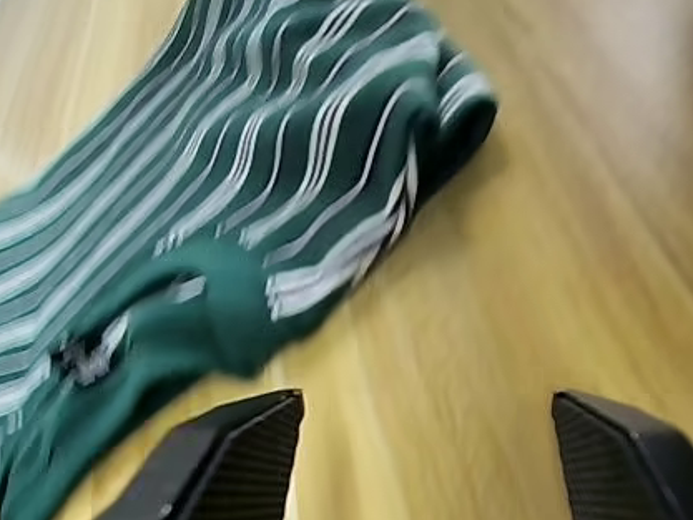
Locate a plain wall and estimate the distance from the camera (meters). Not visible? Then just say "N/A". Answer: N/A
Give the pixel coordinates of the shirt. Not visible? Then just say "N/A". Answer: x=162, y=215
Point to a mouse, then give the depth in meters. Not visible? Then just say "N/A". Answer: N/A
